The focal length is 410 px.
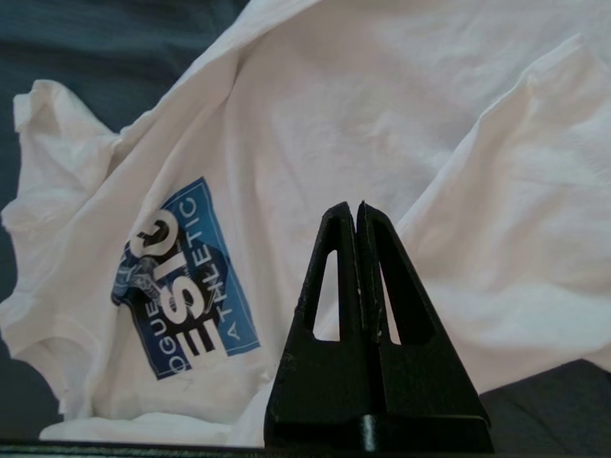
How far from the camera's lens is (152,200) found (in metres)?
0.328

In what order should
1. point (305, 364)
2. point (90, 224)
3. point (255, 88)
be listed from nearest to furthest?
point (305, 364) → point (255, 88) → point (90, 224)

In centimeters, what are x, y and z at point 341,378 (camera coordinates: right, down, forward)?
(0.7, 2.8, 7.6)

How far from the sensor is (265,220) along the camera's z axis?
0.948 ft

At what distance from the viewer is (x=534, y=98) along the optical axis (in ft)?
0.668

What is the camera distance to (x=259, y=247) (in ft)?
0.957

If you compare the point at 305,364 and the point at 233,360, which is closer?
the point at 305,364

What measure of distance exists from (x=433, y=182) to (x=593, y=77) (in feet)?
0.292

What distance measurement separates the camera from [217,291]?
32.6 centimetres

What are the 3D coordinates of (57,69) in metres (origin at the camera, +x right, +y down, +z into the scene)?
(-0.248, -0.160, 0.415)

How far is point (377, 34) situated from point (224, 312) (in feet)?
0.743

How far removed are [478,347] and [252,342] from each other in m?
0.166

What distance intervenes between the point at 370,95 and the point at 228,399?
25.9cm

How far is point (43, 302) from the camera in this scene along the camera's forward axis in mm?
433

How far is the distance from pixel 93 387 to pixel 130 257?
0.161 m

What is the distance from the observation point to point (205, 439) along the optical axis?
349 mm

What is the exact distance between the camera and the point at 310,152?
0.262 metres

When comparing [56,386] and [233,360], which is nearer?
[233,360]

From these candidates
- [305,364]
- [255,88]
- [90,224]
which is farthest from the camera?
[90,224]

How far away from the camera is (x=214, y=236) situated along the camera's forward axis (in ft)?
1.051

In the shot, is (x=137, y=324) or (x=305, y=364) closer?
(x=305, y=364)

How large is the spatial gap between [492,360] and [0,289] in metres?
0.549

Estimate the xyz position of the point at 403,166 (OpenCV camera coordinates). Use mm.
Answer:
(57, -36, 237)
